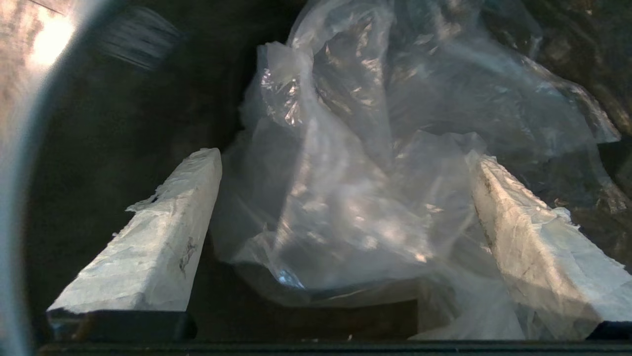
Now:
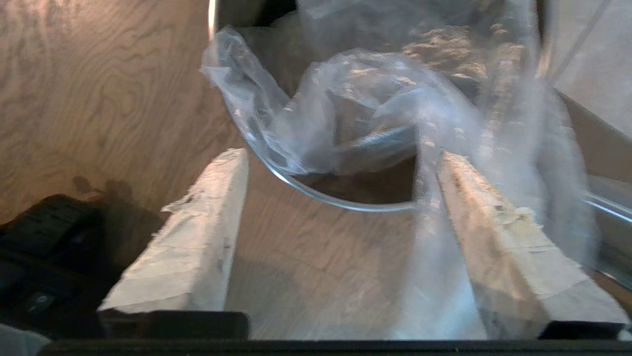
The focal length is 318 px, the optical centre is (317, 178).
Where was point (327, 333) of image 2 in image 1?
out of view
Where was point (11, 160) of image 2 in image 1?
out of view
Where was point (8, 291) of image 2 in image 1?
out of view
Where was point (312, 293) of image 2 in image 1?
out of view
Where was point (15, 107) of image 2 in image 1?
out of view
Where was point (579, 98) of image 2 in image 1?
out of view
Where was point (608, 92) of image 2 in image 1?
out of view
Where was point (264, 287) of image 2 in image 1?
out of view
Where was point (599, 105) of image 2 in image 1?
out of view
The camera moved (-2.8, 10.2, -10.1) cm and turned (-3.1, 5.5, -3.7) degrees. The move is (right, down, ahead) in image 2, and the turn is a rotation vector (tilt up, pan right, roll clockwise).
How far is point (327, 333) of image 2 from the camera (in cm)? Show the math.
Same point in image 1: out of view, so can't triangulate
Depth ~ 60.2 cm
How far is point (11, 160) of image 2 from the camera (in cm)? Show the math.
Same point in image 1: out of view, so can't triangulate
Depth ~ 48.0 cm
